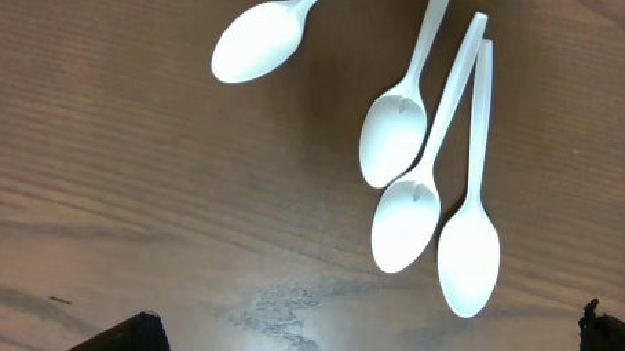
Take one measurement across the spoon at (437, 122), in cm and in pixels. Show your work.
Actual span: about 16.5 cm
Opposite edges: (388, 272), (472, 20)
Span in pixels = sqrt((472 - 388)^2 + (272 - 20)^2) = 266 px
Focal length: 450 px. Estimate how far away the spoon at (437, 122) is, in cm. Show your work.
Distance from the camera = focal length * actual span / span in pixels = 450 * 16.5 / 266 = 27.9 cm
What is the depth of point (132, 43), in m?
0.270
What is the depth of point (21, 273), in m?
0.265
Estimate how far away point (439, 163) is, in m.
0.278
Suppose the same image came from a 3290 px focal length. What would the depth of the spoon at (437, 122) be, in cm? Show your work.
Distance from the camera = focal length * actual span / span in pixels = 3290 * 16.5 / 266 = 204.1 cm
